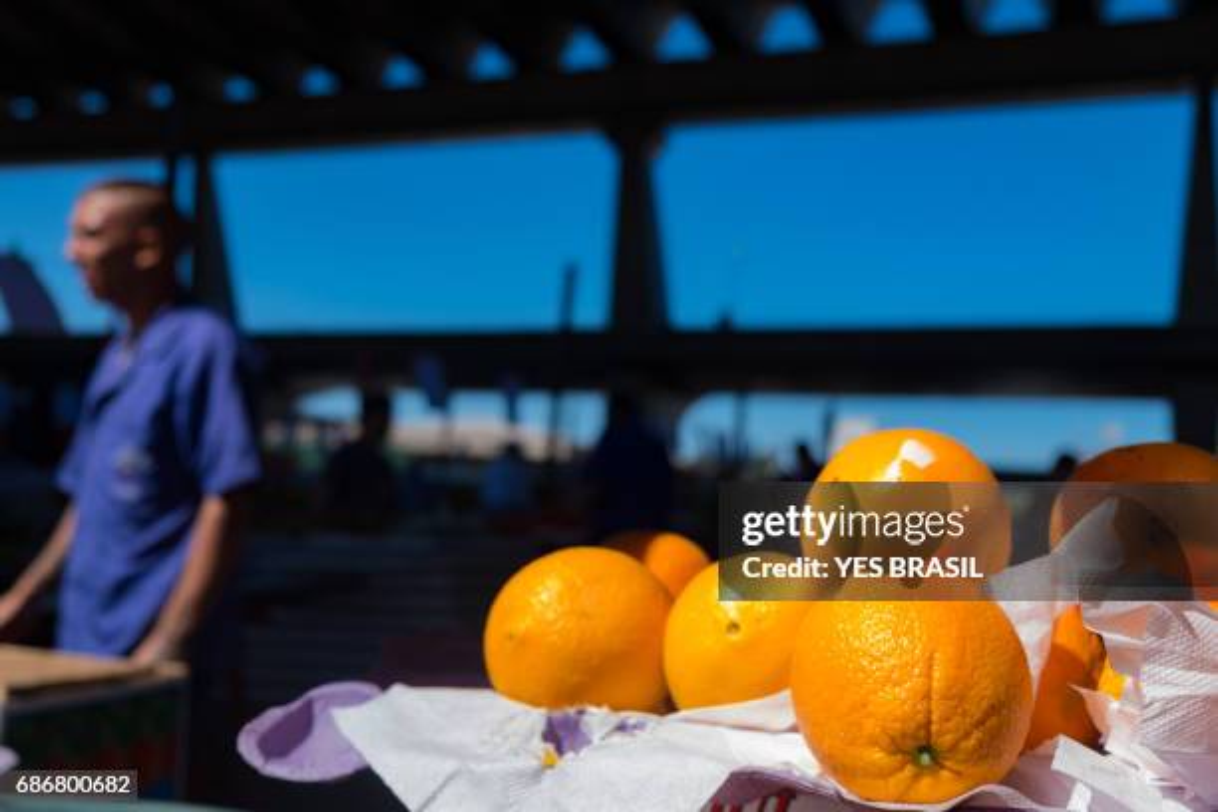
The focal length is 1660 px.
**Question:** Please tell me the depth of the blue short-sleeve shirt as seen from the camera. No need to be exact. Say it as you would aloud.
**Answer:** Nine feet

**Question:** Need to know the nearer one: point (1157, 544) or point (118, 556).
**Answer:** Point (1157, 544)

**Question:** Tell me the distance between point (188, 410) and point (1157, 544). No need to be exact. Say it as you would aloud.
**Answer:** Six feet

